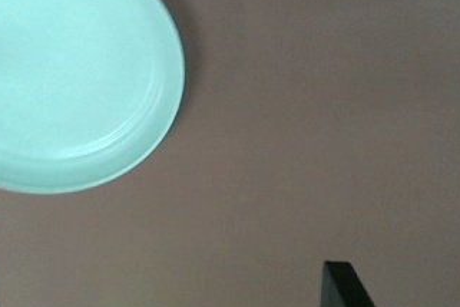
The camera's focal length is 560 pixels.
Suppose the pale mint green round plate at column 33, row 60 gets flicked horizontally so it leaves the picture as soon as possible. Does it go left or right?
left
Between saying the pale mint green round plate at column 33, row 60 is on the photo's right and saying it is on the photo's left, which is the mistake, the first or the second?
the first
